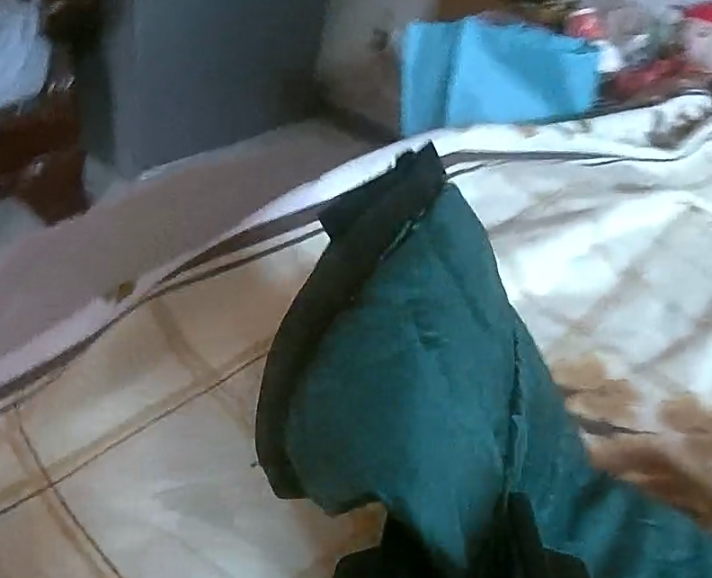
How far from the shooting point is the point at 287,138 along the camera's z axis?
1.585m

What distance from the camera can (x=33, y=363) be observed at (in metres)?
0.254

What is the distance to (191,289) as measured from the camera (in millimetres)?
294

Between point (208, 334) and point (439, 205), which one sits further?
point (208, 334)

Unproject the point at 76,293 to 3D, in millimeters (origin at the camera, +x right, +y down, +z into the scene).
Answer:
(-568, -11, 1022)

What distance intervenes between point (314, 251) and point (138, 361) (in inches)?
5.10

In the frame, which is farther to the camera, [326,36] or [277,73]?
[326,36]

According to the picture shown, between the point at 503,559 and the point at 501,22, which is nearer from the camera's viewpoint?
the point at 503,559

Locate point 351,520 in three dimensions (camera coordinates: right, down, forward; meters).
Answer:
(-0.004, 0.092, 0.210)

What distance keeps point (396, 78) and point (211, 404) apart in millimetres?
1464

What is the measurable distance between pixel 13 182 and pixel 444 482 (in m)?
1.258

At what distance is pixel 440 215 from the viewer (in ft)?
0.478

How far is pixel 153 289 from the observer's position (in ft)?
0.952

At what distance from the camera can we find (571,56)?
0.719 metres

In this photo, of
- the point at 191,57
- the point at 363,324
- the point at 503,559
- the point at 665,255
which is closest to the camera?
the point at 503,559

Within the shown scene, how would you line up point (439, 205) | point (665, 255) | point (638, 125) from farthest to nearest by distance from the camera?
point (638, 125) → point (665, 255) → point (439, 205)

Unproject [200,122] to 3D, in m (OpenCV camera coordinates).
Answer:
(-0.405, -0.431, 1.345)

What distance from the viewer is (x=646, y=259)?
40.9 centimetres

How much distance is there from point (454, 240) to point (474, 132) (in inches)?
12.94

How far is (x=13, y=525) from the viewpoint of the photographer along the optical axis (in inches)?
7.30

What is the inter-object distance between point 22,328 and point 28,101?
457 mm

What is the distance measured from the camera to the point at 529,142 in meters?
0.472

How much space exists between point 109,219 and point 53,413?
42.96 inches
